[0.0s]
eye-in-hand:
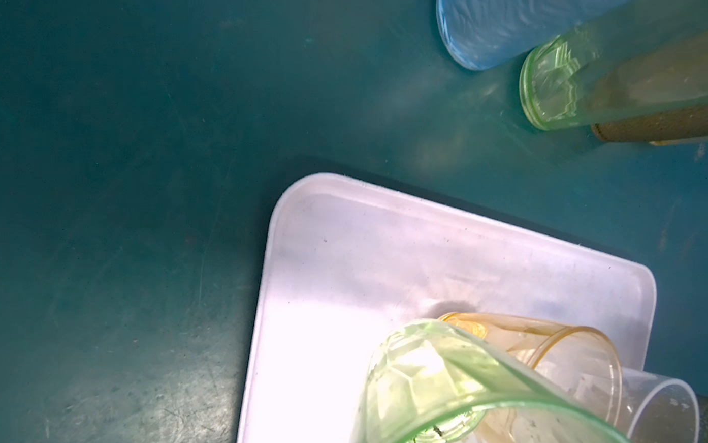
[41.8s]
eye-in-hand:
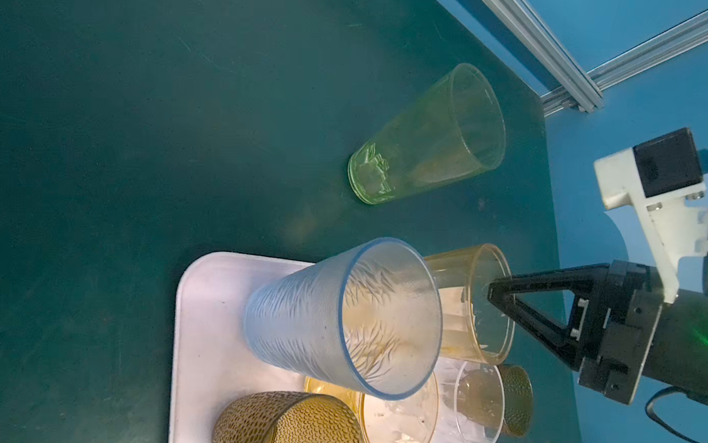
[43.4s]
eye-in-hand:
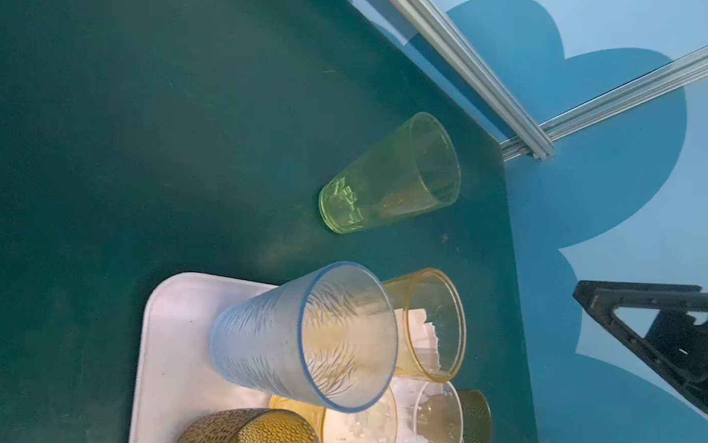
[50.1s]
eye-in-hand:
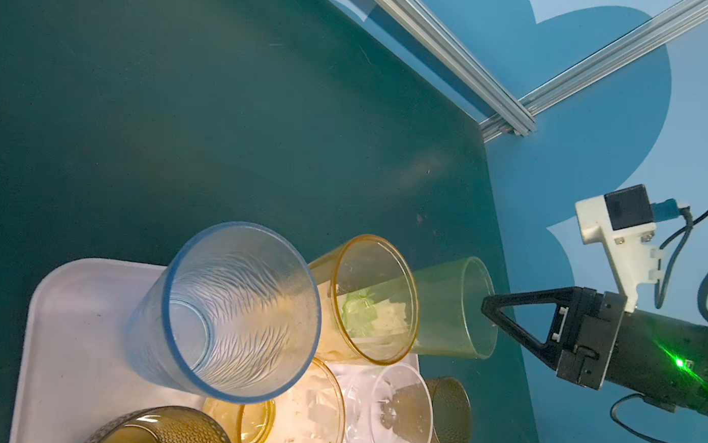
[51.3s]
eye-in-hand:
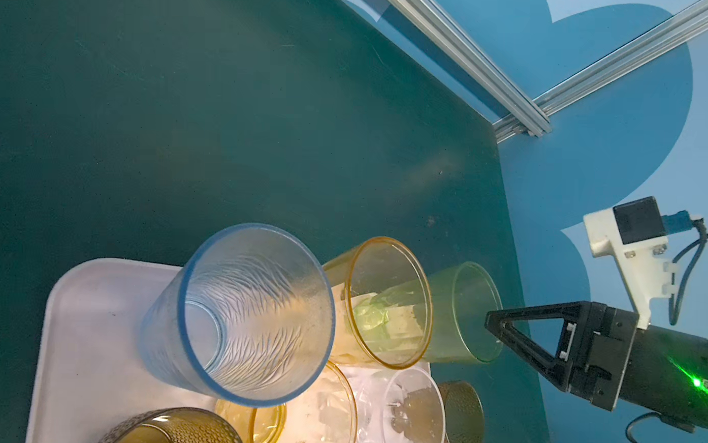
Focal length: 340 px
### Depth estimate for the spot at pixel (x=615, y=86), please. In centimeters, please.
70.3 cm

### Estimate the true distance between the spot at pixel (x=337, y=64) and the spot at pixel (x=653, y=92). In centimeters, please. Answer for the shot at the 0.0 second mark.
18.1 cm

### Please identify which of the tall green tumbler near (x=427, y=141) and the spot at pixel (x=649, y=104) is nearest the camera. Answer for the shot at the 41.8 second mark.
the tall green tumbler near (x=427, y=141)

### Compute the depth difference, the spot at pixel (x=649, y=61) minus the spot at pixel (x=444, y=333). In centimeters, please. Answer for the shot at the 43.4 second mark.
40.1 cm

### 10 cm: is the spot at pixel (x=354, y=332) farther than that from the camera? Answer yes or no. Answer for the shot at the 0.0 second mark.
yes

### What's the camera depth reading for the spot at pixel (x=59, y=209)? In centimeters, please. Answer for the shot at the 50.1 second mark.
23.5 cm

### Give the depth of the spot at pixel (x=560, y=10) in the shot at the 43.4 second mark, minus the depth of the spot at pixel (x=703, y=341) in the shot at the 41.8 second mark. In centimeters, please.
39.3 cm

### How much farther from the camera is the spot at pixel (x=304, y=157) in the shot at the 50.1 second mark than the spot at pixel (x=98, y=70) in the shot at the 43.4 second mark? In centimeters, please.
14.3 cm

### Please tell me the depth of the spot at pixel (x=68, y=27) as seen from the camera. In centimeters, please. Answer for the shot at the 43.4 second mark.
26.6 cm

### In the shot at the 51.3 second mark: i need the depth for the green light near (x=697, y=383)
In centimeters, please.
21.5 cm

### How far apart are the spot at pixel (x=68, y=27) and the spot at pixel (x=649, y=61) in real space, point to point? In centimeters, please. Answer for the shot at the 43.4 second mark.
86.1 cm

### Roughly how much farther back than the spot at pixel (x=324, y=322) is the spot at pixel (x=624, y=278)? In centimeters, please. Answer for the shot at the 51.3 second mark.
6.7 cm

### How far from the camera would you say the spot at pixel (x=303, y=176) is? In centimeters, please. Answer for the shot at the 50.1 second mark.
40.5 cm

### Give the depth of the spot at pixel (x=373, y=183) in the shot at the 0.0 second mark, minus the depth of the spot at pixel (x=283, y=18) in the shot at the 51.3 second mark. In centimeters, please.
-23.3 cm

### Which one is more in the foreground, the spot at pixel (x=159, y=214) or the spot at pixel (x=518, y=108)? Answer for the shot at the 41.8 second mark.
the spot at pixel (x=159, y=214)

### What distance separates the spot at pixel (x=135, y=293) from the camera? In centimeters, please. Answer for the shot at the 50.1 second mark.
24.4 cm

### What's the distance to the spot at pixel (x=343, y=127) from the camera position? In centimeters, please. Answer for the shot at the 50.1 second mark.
48.4 cm

